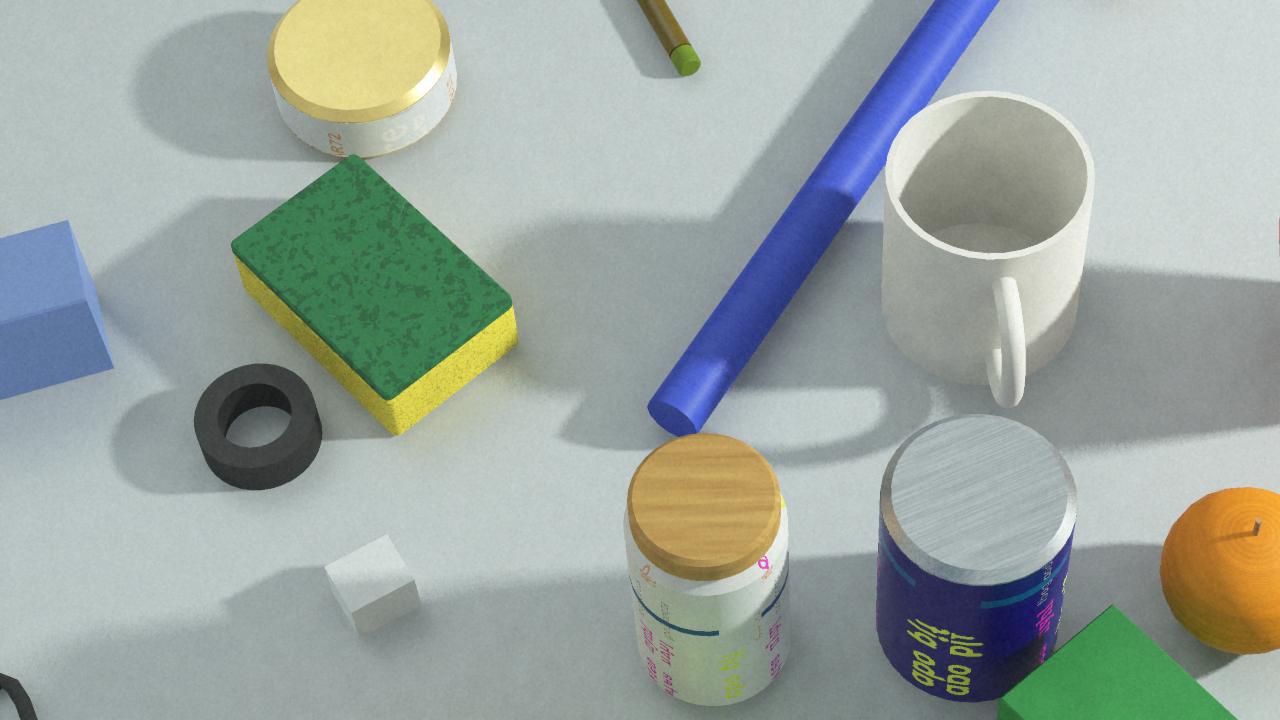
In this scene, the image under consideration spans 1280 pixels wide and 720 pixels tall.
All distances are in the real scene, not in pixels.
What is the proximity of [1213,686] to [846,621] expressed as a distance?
0.150 metres

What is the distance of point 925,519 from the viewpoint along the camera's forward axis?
40.46 inches

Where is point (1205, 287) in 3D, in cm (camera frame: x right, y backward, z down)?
(24.8, -120.7, -3.2)

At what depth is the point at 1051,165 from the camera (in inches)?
45.99

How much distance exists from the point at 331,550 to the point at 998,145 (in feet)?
1.091

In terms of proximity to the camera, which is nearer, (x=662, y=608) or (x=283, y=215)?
(x=662, y=608)

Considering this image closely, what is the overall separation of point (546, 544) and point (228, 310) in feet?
0.625

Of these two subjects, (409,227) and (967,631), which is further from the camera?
(409,227)

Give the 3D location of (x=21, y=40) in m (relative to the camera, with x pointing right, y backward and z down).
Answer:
(-0.297, -1.320, -0.154)

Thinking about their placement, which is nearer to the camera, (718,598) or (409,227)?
(718,598)

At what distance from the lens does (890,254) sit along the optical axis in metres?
1.155

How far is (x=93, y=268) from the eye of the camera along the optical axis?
1246 mm

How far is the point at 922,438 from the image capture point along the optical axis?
1.046 meters

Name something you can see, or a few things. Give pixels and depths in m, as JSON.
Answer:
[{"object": "can", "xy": [362, 73], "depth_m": 1.253}, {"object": "mug", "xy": [985, 203], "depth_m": 1.214}]

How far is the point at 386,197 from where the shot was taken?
47.77 inches

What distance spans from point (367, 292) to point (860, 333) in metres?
0.216

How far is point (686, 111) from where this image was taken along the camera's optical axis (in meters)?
1.275

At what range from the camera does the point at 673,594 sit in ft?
3.378
